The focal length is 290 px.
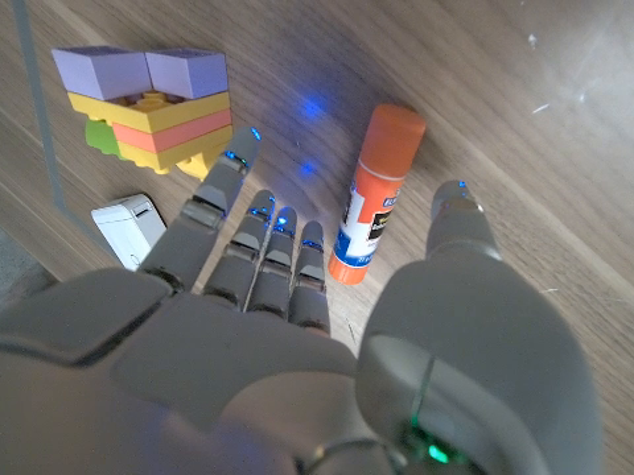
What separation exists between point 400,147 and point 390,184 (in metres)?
0.018

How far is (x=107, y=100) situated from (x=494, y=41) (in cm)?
19.5

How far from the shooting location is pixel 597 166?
129 mm

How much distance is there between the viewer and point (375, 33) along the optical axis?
0.470 feet

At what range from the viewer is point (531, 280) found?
0.542 feet

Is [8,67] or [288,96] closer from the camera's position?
[288,96]

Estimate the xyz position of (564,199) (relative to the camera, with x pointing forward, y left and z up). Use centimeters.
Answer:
(14.0, -12.0, 1.7)

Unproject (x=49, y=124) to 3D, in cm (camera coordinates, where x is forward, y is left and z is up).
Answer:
(31.6, 28.2, 11.0)

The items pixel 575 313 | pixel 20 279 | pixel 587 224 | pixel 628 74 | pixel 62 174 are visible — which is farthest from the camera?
pixel 20 279

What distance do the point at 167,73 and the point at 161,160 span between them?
0.049m

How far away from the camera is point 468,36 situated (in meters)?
0.128

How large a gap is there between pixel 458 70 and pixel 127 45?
22.6 cm

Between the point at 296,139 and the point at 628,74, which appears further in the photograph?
the point at 296,139

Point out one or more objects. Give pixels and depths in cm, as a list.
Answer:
- glue stick (367, 218): 16.6 cm

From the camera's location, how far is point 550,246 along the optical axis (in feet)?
0.500

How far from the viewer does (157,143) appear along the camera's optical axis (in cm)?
16.2

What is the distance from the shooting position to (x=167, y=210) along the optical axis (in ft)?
0.967

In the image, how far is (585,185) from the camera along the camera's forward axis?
0.133 meters
